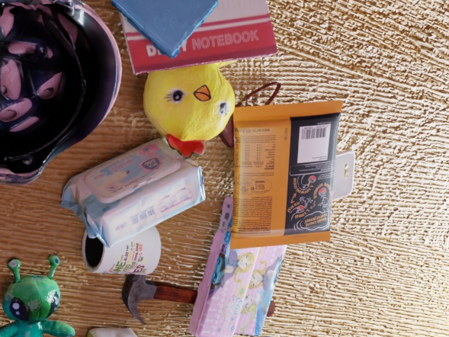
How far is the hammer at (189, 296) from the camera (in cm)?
114.4
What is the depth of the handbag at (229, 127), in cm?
102.1
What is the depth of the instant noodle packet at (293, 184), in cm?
103.5
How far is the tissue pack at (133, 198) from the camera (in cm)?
94.2
